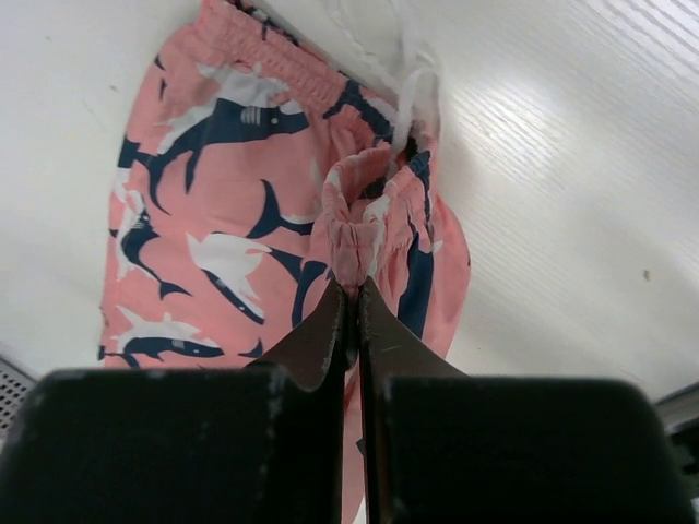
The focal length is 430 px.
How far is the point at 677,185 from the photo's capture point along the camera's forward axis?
0.814ft

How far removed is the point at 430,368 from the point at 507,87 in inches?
8.89

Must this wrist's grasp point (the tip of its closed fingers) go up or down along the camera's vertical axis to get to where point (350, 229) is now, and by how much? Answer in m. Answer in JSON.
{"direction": "up", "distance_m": 0.034}

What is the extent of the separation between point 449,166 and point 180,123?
210 millimetres

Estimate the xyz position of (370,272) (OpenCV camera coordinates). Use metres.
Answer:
(0.009, -0.003, 0.144)

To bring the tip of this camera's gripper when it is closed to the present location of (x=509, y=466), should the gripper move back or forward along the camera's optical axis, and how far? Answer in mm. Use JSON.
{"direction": "back", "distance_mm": 117}

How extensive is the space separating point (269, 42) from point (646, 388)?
1.254 ft

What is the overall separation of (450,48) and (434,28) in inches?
0.59

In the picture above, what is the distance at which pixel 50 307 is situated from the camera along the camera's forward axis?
1.594ft

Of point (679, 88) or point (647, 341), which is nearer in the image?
point (679, 88)

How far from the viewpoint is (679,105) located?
22.8 centimetres

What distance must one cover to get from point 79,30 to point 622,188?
400mm

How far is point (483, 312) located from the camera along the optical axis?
12.98 inches

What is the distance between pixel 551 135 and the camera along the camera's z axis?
0.835 feet

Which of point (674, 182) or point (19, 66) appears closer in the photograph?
point (674, 182)

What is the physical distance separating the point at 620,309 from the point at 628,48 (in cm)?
17.3

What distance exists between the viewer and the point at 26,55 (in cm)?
33.0

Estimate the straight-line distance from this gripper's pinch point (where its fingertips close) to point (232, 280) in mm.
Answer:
253

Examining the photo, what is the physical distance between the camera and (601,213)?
269 mm

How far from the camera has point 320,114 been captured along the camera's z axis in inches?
11.71

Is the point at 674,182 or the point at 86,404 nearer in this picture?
the point at 86,404

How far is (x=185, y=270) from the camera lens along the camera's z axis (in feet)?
1.29

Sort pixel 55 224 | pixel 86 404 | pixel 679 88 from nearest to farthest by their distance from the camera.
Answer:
pixel 86 404 → pixel 679 88 → pixel 55 224

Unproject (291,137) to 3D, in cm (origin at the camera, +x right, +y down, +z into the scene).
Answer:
(-4.0, -10.9, 31.2)

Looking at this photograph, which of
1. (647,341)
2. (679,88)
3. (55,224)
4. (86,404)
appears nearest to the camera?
(86,404)

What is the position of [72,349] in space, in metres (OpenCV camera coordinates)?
(-0.334, 0.081, 0.517)

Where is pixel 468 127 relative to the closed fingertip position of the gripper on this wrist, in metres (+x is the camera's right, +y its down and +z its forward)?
(0.080, -0.117, 0.114)
